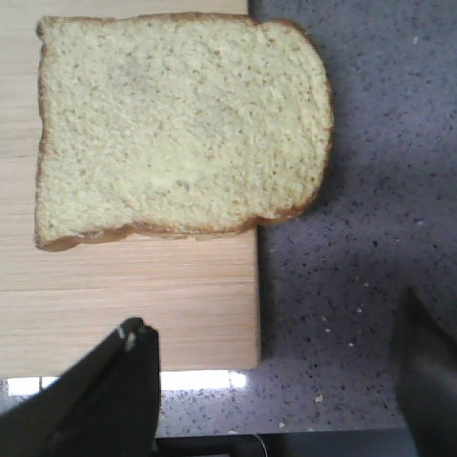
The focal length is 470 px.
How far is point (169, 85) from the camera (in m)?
0.231
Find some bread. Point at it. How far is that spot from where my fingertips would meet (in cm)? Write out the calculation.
Where the fingertips would meet: at (275, 349), depth ≈ 11.7 cm
Bread: at (187, 122), depth ≈ 22.8 cm
Ahead = object depth - fingertip depth = 22.8 - 11.7 = 11.1 cm
Right of the fingertips ≈ -3.9 cm
Down from the fingertips ≈ -7.9 cm
Straight-line distance = sqrt(ahead^2 + right^2 + down^2) = sqrt(11.1^2 + (-3.9)^2 + (-7.9)^2) = 14.2 cm
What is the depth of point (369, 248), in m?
0.250
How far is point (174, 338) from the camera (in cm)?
22.9
